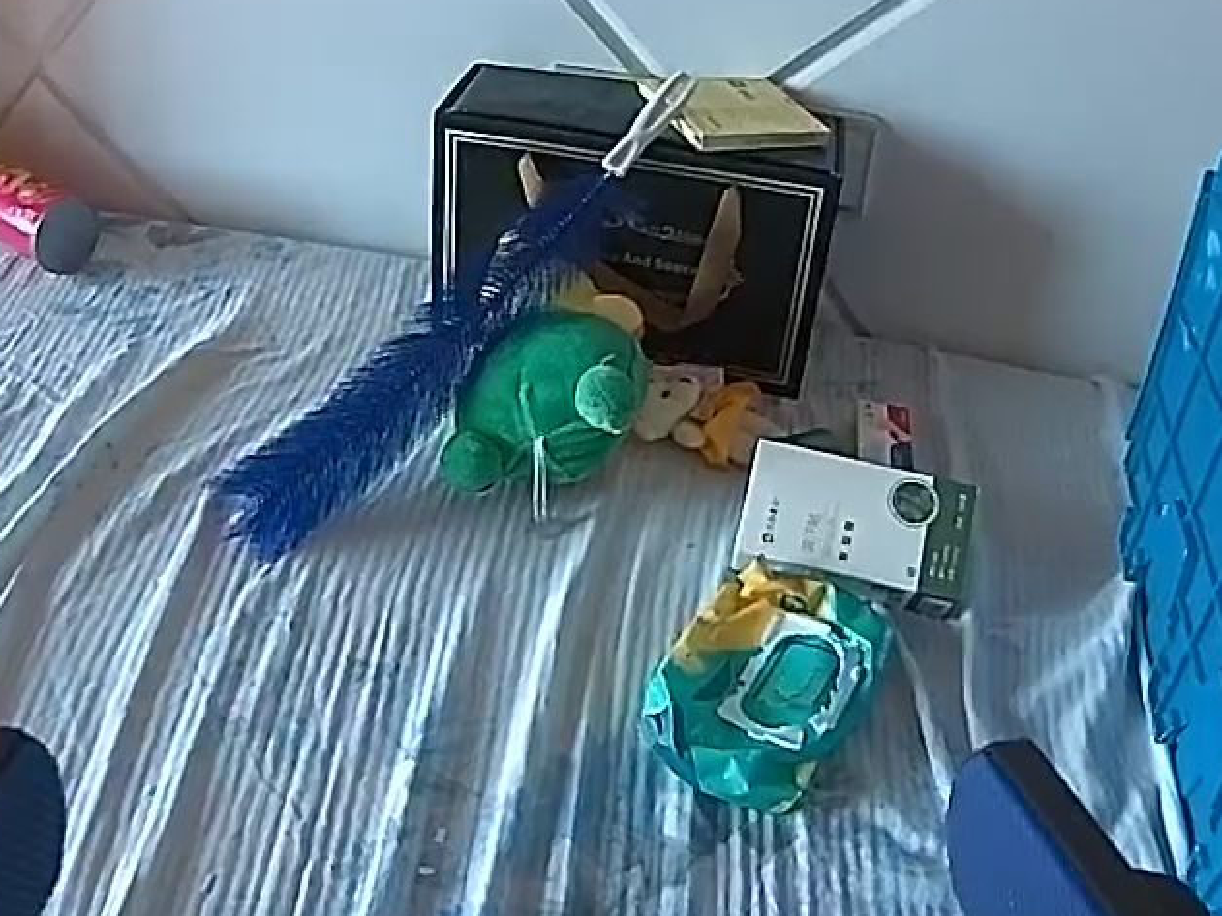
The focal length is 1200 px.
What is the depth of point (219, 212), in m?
1.05
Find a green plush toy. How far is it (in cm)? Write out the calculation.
Location: (556, 386)
Edges: (479, 490), (615, 321)
Span in the image = sqrt((615 - 479)^2 + (490 - 321)^2) = 217 px
True span ≈ 13.4 cm
Depth = focal length * true span / span in the image = 1200 * 13.4 / 217 = 74.1 cm
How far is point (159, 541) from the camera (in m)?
0.71
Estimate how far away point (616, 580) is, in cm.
70.5
